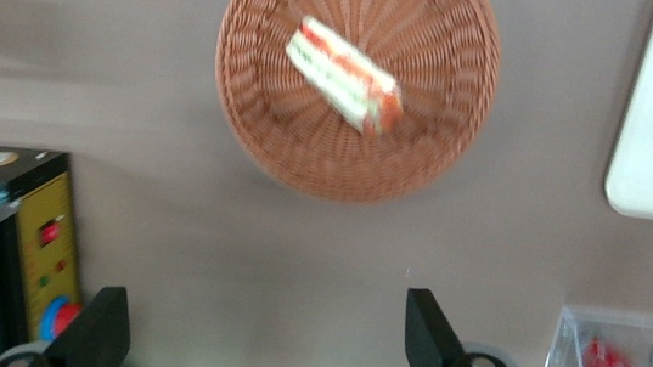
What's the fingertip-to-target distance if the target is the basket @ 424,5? 42.1 centimeters
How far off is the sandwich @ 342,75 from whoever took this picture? 44.3 centimeters
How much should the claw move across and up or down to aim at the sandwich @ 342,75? Right: 4.8 centimeters and up: 6.8 centimeters
